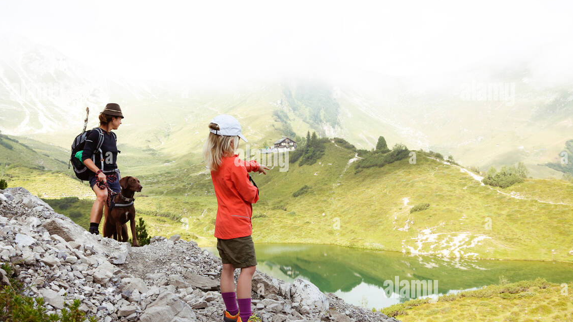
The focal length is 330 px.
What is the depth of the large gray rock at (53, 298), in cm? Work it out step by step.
Edge pixels: (39, 290), (64, 305)
True span ≈ 38.8 cm
Apparent span = √((64 - 39)² + (305 - 290)²) = 29 px
Depth = focal length × true span / apparent span = 330 × 38.8 / 29 = 441.5 cm
